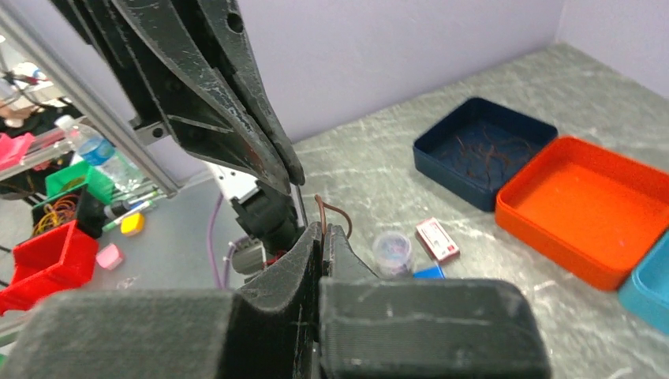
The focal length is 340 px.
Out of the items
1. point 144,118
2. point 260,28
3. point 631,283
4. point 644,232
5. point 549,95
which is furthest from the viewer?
point 549,95

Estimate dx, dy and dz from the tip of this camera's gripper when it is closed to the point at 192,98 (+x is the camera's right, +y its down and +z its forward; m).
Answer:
(-0.072, -0.066, 0.030)

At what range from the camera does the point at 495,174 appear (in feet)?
2.002

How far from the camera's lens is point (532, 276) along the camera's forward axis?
0.485 meters

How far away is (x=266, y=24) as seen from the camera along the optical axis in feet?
2.099

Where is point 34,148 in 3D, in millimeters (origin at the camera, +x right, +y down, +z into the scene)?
(-1031, -134, 1139)

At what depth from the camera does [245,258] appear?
2.041 feet

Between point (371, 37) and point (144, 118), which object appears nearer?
point (144, 118)

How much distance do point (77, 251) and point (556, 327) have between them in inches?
33.57

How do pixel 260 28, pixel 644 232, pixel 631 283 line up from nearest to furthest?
1. pixel 631 283
2. pixel 644 232
3. pixel 260 28

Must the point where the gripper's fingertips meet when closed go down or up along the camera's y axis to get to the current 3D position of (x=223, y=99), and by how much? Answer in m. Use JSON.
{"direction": "up", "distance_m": 0.058}

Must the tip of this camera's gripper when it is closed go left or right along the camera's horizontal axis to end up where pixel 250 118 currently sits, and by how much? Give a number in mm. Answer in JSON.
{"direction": "left", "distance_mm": 36}

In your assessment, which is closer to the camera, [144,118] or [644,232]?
[144,118]

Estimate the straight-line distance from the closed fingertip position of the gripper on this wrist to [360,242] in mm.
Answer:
457

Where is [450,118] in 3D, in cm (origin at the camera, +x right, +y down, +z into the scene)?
(21.6, -13.7, 66.9)

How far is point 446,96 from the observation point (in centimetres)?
79.1

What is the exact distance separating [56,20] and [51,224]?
44.5cm

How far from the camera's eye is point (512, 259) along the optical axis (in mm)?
508

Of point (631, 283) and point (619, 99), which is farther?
point (619, 99)

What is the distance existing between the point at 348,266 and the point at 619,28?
870mm

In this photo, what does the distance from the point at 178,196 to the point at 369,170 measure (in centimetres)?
45.7

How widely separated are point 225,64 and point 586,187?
0.600m

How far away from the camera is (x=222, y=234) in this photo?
0.667 m

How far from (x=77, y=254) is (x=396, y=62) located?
2.567ft

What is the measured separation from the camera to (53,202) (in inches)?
30.70

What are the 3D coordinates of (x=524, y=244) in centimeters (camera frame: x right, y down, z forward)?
(27.9, 8.6, 51.8)

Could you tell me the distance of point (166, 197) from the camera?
81.3cm
